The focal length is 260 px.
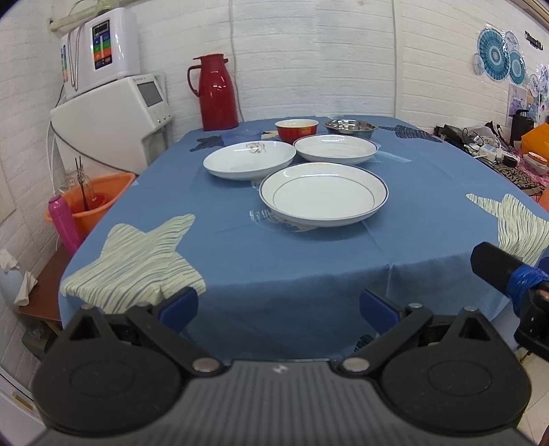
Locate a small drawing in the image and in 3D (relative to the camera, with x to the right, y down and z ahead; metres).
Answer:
(257, 148), at (-0.059, -0.179, 0.555)

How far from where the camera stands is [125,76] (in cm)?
64.0

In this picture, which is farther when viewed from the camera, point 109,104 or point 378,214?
point 109,104

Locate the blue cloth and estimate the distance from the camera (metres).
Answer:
(308,267), 0.264 metres

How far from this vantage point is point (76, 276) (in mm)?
261

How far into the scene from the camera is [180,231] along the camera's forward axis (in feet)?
1.094

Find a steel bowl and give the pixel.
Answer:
(350, 127)

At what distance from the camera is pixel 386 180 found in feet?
1.406

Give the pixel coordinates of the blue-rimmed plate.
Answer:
(323,194)

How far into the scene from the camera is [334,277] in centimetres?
25.3

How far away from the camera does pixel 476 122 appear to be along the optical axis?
3.342ft

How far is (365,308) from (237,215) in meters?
0.265

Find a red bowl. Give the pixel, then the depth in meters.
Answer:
(297, 129), 0.566 meters

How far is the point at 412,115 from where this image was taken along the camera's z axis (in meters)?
1.005

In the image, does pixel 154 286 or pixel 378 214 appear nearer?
pixel 154 286

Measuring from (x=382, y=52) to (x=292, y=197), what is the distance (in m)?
0.938

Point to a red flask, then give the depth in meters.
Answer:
[214,92], 0.806 meters

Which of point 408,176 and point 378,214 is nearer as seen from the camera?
point 378,214

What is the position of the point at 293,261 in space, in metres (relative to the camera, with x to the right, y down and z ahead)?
(0.011, 0.035, 0.274)

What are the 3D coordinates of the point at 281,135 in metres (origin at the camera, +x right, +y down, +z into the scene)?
(-0.005, -0.227, 0.599)

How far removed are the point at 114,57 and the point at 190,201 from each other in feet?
2.300

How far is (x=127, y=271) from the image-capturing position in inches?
10.56

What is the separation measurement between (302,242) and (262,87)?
33.51 inches
